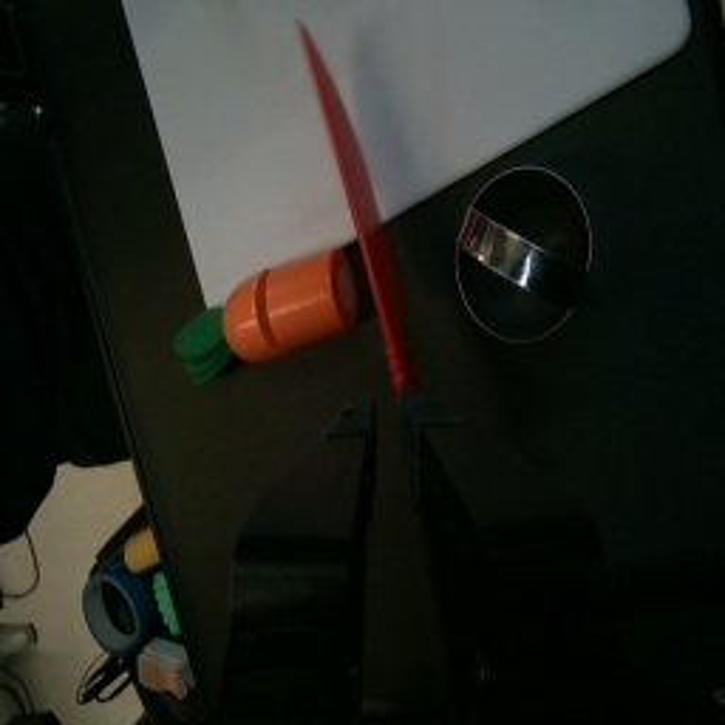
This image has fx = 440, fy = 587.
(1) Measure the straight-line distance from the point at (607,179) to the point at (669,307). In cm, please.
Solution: About 5.0 centimetres.
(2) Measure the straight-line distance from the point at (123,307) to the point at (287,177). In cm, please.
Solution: About 14.9 centimetres.
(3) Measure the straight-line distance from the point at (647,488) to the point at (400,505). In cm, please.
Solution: About 12.2 centimetres.
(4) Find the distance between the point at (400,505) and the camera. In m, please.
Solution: The depth is 0.251 metres.
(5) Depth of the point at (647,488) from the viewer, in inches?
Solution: It's roughly 8.0 inches from the lens.
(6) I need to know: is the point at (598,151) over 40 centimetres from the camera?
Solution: no
